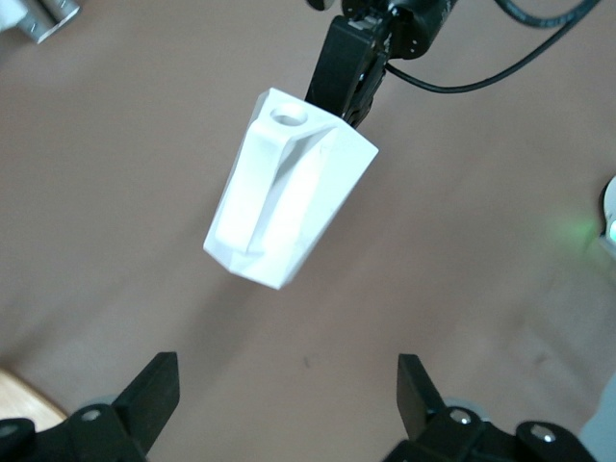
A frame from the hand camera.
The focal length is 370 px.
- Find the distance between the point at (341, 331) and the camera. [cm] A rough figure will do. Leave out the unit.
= 63
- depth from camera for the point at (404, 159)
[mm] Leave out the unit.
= 675
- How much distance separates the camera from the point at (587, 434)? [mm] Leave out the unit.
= 720
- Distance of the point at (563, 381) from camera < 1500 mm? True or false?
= True.
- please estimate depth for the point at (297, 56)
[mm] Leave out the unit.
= 646
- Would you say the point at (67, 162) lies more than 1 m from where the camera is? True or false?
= False.
